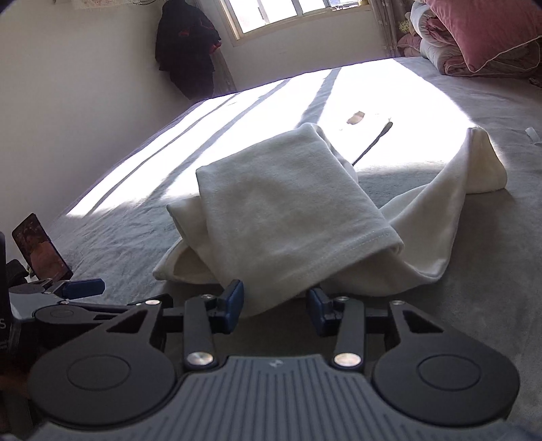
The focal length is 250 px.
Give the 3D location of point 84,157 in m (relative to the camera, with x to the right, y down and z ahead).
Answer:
(-1.326, -0.471, 1.344)

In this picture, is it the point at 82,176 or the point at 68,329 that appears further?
the point at 82,176

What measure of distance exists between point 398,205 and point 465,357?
198 millimetres

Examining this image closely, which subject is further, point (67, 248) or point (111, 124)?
point (111, 124)

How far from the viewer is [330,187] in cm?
18.4

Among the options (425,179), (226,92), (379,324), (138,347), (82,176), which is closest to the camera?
(138,347)

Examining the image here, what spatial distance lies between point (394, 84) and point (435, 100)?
0.22 meters

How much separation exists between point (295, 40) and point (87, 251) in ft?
8.01

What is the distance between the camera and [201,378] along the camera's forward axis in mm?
49

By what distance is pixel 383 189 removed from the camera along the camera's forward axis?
26.1cm

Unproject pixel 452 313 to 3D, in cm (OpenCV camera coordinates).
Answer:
(12.2, 6.0, 13.2)

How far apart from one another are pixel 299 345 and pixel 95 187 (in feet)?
3.56

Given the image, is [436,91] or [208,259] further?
[436,91]

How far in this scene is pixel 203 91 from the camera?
2.10 m

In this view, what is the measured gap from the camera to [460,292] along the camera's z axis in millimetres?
139

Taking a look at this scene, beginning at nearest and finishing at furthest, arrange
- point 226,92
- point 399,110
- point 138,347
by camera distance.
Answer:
point 138,347
point 399,110
point 226,92

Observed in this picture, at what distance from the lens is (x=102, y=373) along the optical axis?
1.67 inches

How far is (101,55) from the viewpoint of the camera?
1.31 meters

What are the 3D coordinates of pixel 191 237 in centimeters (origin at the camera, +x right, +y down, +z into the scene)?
(-6.9, 1.1, 20.1)

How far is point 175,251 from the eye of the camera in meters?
0.22

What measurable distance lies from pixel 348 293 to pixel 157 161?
0.76 meters

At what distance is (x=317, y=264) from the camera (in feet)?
0.50

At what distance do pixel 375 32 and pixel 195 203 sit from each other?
96.11 inches
